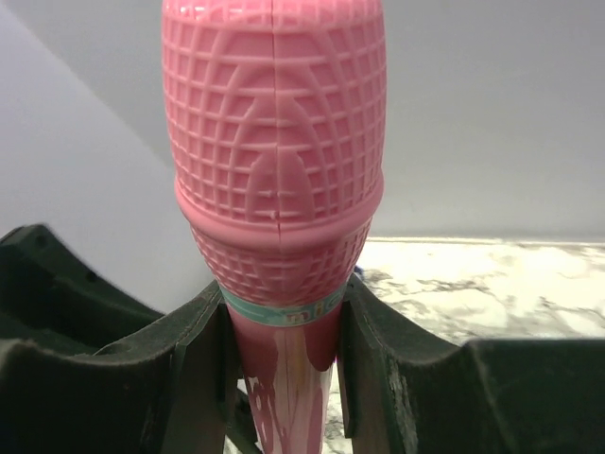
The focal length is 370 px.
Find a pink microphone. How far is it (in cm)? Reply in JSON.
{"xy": [276, 82], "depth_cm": 5.6}
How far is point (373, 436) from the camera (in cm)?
7.0
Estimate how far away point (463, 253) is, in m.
0.539
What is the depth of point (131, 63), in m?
0.623
